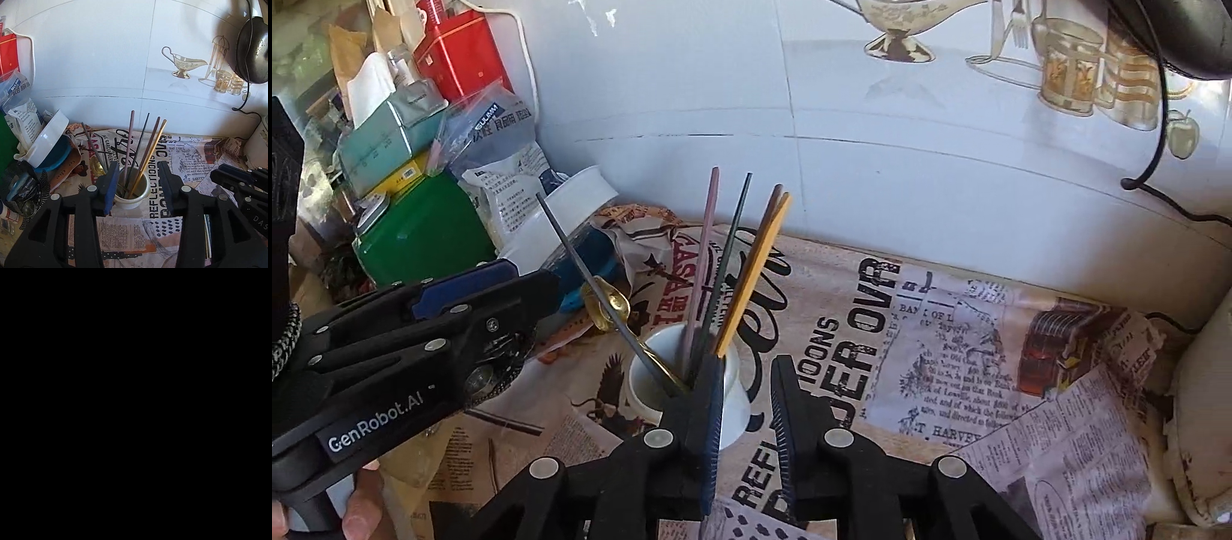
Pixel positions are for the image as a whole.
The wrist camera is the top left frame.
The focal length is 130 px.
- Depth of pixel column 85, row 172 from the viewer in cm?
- about 35.4 centimetres
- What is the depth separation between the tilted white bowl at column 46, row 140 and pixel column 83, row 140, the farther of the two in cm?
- about 16.5 centimetres
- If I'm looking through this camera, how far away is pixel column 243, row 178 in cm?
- about 10.2 centimetres
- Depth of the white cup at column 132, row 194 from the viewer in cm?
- about 27.9 centimetres
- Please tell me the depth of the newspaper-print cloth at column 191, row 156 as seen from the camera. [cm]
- about 42.5 centimetres
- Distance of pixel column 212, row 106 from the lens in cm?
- about 35.9 centimetres
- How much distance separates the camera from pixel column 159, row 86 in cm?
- about 32.5 centimetres
